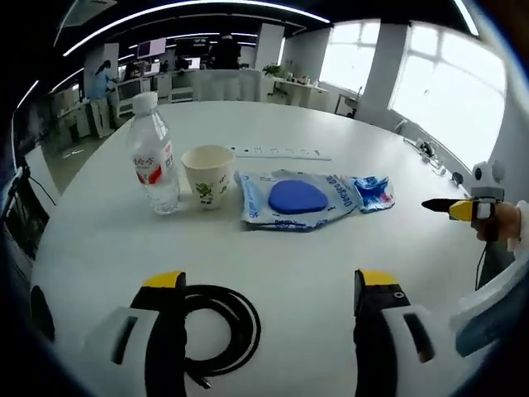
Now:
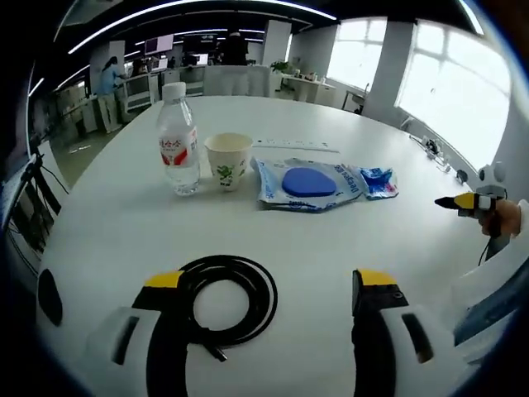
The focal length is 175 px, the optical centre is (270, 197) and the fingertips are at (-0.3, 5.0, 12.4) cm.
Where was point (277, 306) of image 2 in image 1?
[261, 335]
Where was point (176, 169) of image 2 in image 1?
[152, 188]
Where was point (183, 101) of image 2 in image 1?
[155, 113]
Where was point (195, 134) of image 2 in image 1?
[170, 149]
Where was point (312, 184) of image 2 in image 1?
[302, 198]
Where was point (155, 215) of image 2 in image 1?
[135, 236]
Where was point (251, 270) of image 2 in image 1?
[232, 300]
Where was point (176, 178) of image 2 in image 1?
[153, 197]
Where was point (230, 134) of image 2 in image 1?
[210, 147]
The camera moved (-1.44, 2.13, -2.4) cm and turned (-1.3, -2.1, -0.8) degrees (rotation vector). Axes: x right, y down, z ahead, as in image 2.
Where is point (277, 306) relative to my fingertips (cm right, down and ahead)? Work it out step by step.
Same point in image 1: (261, 335)
Lens distortion: too large to triangulate
Estimated depth ≈ 16.9 cm
Right of the camera ≈ 0.8 cm
Down from the camera ≈ 12.3 cm
Offset = (right, down, depth) − fingertips = (0.8, 12.3, 16.9) − (-0.3, 5.0, 12.4) = (1.1, 7.3, 4.5) cm
Would the fingertips close on that exact spot? no
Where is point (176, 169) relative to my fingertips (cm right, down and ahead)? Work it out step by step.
Same point in image 1: (152, 188)
Lens distortion: too large to triangulate
Estimated depth ≈ 22.5 cm
Right of the camera ≈ -13.6 cm
Down from the camera ≈ -3.9 cm
Offset = (right, down, depth) − fingertips = (-13.6, -3.9, 22.5) − (-0.3, 5.0, 12.4) = (-13.3, -8.9, 10.1) cm
Would the fingertips close on that exact spot? no
